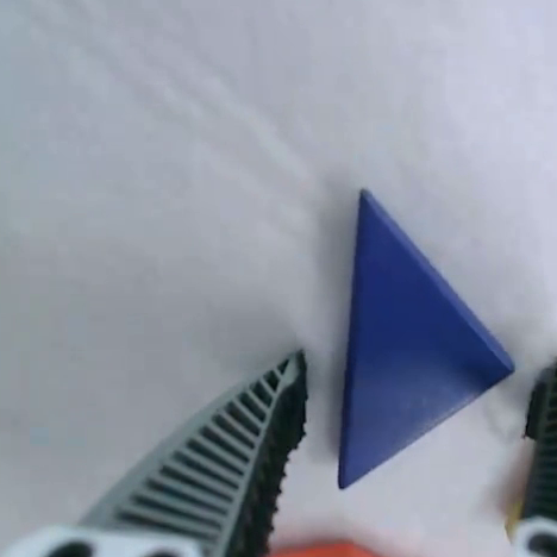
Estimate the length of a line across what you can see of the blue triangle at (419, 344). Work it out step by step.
Physical span ≈ 3.4 cm
Endpoints: (349, 339), (506, 351)
Span in pixels = √((506 − 349)² + (351 − 339)²) = 157 px
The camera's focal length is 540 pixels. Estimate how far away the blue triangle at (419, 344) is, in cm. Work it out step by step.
Distance = focal length × physical span / span in pixels = 540 × 3.4 / 157 = 11.7 cm
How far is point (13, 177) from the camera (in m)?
0.107
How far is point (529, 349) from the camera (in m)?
0.118
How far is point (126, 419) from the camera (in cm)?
12.4
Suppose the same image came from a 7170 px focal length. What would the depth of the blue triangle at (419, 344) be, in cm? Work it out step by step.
Distance = focal length × physical span / span in pixels = 7170 × 3.4 / 157 = 155.3 cm
